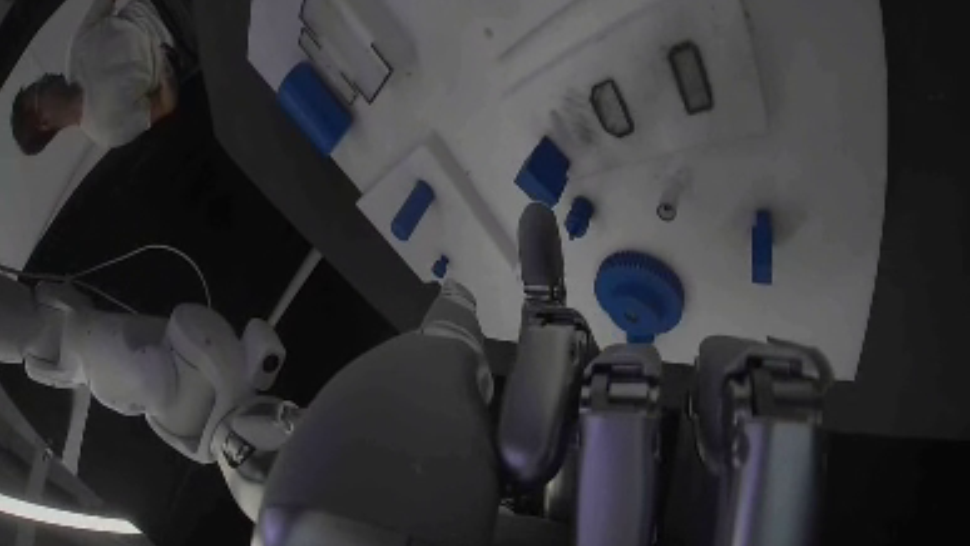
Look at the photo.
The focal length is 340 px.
### To put the blue block @ (319,113) at the image centre by turning the camera, should the camera turn left or right?
Left

### If the gripper drifted off the blue gear and ended up over the blue block @ (319,113), which way did it drift, right or left?
Left

### Moving your eyes upward from the bottom of the picture, which do you hit first: the blue gear or the blue block @ (319,113)?
The blue gear

### A scanner reads this picture one horizontal line at a time, beginning with the top line. Which of the blue gear or the blue block @ (319,113) does it reach first?
The blue block

